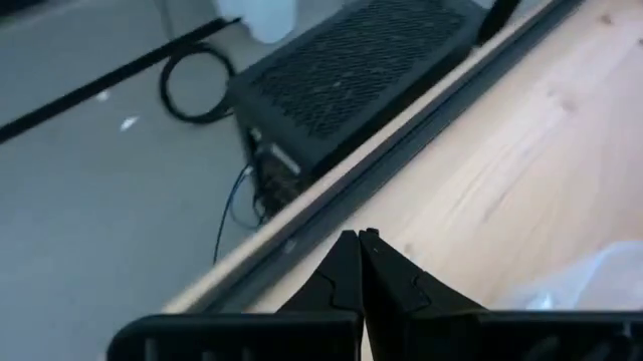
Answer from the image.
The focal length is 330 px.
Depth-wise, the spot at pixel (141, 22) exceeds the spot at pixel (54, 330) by 577 mm.
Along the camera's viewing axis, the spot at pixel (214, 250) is 1039 mm out.
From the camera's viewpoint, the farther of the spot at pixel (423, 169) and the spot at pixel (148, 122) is the spot at pixel (148, 122).
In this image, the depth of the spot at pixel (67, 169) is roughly 1119 mm.
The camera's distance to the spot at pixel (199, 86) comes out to 1332 mm.
